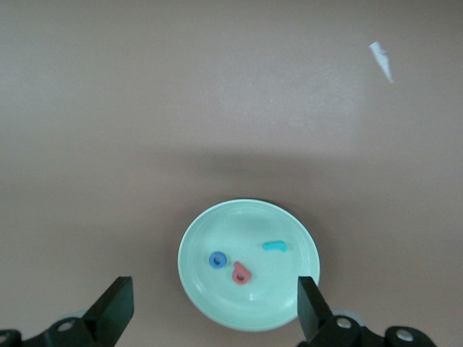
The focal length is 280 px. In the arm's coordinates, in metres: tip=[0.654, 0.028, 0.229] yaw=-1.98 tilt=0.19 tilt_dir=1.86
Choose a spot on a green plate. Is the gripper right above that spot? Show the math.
Green plate: pixel (218, 299)
Where the gripper would land: (251, 185)
Error right in the picture ≈ -0.051 m
Error up in the picture ≈ -0.177 m
Picture right, in the arm's axes = (cos(yaw), sin(yaw)) = (cos(-1.98), sin(-1.98)) = (-0.398, -0.917)
Picture up, in the arm's axes = (-sin(yaw), cos(yaw)) = (0.917, -0.398)
Move = error right × picture right + error up × picture up = -0.051 × (-0.398, -0.917) + (-0.177) × (0.917, -0.398) = (-0.142, 0.117) m
New position = tip + move = (0.654, 0.028) + (-0.142, 0.117) = (0.512, 0.145) m
Length of the move = √((-0.142)² + 0.117²) = 0.184 m
Lined up (within 0.02 m)? 0.184 ≥ 0.02, so no
